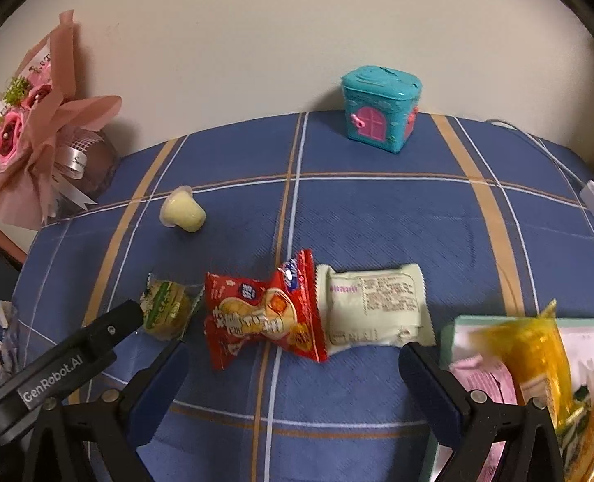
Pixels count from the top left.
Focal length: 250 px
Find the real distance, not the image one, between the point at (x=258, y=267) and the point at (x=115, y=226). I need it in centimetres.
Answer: 23.4 centimetres.
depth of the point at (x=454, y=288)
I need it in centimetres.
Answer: 17.1 centimetres.
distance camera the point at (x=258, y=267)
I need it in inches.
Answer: 8.2 inches.
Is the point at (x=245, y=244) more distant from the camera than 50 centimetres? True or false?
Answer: False.
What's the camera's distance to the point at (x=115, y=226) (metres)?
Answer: 0.283 metres.
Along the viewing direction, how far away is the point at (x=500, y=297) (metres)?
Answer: 0.158 metres.
